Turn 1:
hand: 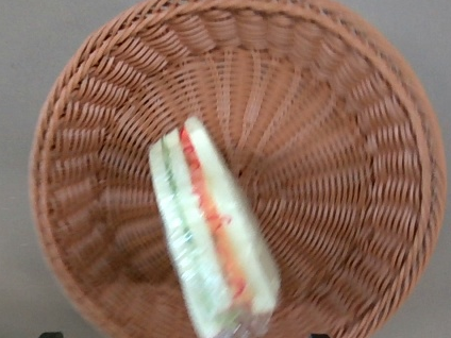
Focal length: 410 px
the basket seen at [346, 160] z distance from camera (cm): 32.4
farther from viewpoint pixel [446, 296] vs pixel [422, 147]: pixel [446, 296]
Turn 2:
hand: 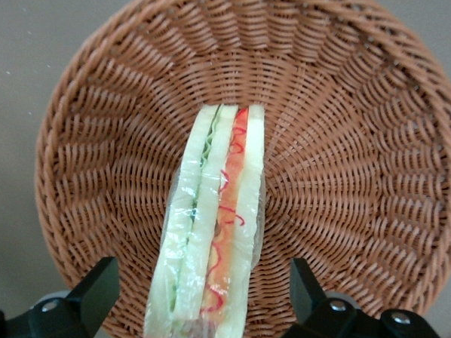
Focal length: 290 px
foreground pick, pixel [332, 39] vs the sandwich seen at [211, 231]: sandwich seen at [211, 231]
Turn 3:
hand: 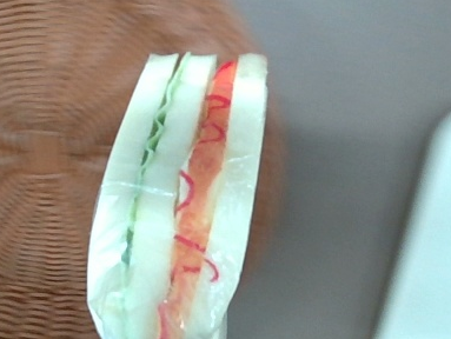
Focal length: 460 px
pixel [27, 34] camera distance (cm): 28.6
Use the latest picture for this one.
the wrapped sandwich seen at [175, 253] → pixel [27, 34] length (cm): 22.0
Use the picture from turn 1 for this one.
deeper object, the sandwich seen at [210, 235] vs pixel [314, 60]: pixel [314, 60]
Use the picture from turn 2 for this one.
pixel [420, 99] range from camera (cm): 17.9
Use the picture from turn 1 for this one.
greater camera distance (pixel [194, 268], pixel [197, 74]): pixel [197, 74]
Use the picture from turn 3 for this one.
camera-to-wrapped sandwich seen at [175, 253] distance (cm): 13.1
